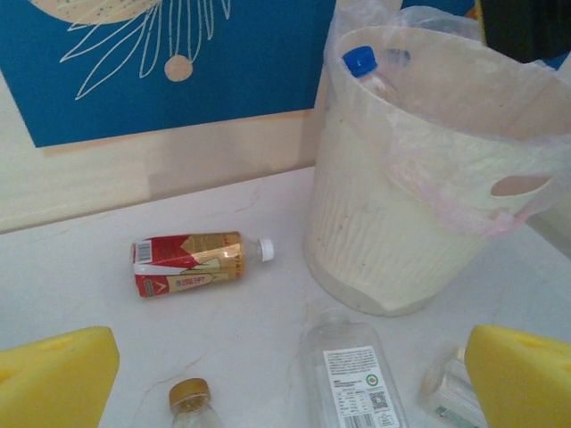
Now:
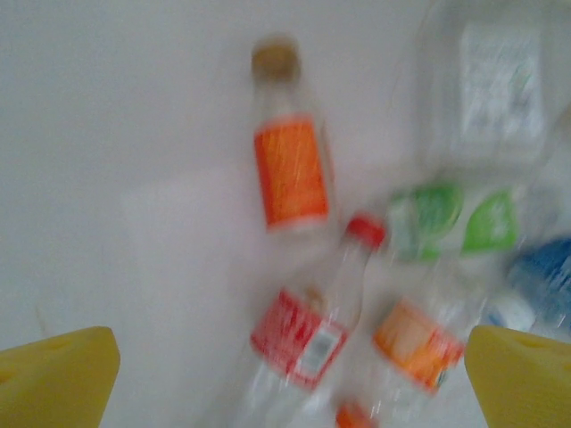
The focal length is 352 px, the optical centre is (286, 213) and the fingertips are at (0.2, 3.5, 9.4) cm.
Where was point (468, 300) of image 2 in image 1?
out of view
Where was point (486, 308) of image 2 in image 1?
out of view
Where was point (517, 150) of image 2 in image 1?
out of view
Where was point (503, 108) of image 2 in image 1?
[367, 411]
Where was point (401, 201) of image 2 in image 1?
out of view
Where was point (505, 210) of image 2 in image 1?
out of view
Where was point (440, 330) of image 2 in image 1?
out of view
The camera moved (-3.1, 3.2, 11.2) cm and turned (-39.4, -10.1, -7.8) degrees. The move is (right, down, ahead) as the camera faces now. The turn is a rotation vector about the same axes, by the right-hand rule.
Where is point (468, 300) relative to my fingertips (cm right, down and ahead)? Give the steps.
In image 1: out of view, so can't triangulate
Estimated depth ~ 28.5 cm
Right of the camera ~ 15.0 cm
Down from the camera ~ 7.2 cm
From the fingertips = (right, down, depth) - fingertips = (15.0, 7.2, 28.5) - (0.2, 3.5, 9.4) = (14.8, 3.7, 19.1) cm
Between the fingers? no
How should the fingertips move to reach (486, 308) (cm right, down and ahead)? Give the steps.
In image 1: out of view, so can't triangulate
Estimated depth ~ 28.2 cm
Right of the camera ~ 16.3 cm
Down from the camera ~ 7.8 cm
From the fingertips = (right, down, depth) - fingertips = (16.3, 7.8, 28.2) - (0.2, 3.5, 9.4) = (16.1, 4.3, 18.8) cm
Between the fingers? no
